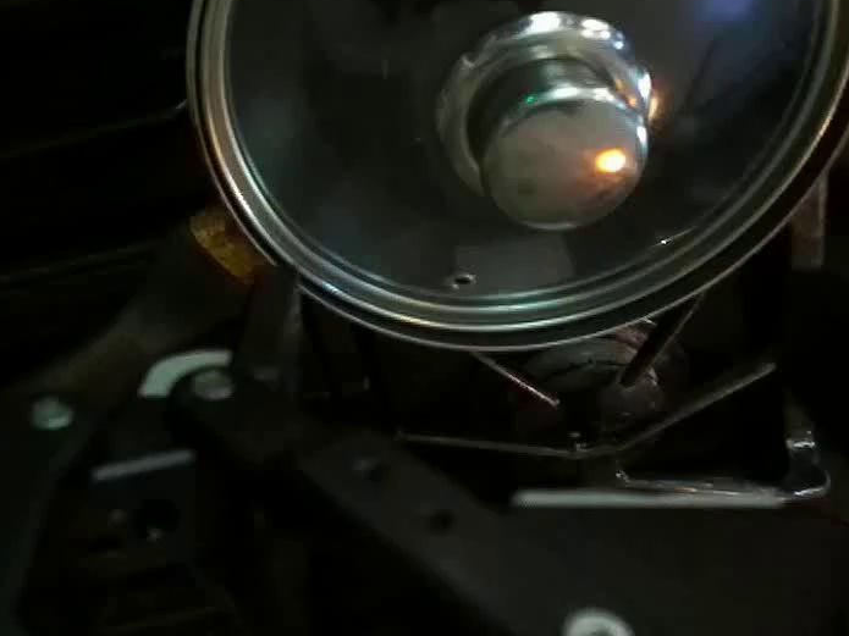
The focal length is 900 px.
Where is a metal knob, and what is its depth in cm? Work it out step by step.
Pixel: (549, 94)
Opposite edges: (494, 32), (609, 211)
Size in pixels = √((609 - 494)² + (211 - 32)²) = 213 px
Physical size ≈ 5.8 cm
Depth = focal length × physical size / size in pixels = 900 × 5.8 / 213 = 24.5 cm
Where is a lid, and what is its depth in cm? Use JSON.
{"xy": [533, 43], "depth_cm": 24.2}
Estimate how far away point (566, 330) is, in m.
0.322
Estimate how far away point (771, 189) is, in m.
0.296
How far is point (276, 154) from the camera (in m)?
0.283
